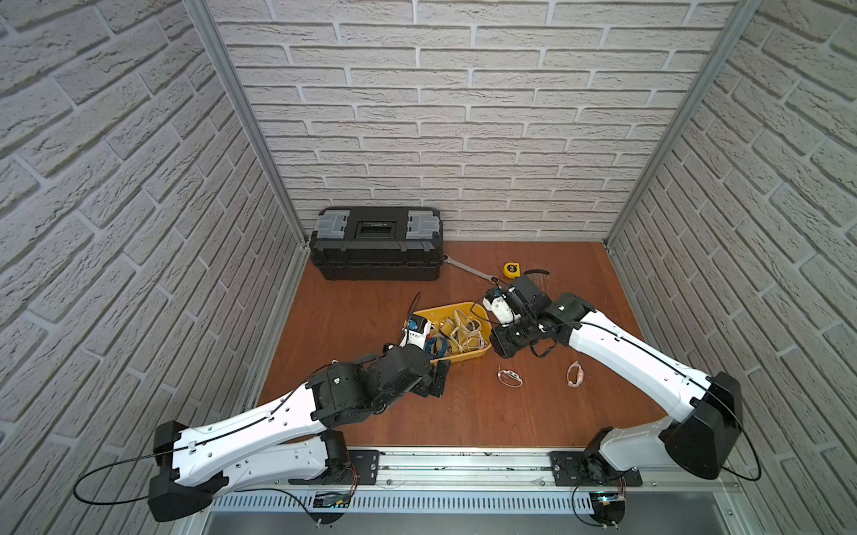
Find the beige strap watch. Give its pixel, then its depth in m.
(468, 330), 0.954 m
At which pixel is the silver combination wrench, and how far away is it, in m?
(447, 258), 1.162 m
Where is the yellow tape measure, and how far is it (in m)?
(511, 269), 1.110 m
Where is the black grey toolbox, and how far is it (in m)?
(360, 243), 0.978 m
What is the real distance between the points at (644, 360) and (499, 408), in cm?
46.7
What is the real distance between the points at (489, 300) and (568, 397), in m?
0.38
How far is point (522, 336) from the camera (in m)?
0.66
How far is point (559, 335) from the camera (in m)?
0.55
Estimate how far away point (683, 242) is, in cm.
89.8
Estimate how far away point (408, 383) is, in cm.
49.6
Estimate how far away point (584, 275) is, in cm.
113.2
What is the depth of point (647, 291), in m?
1.05
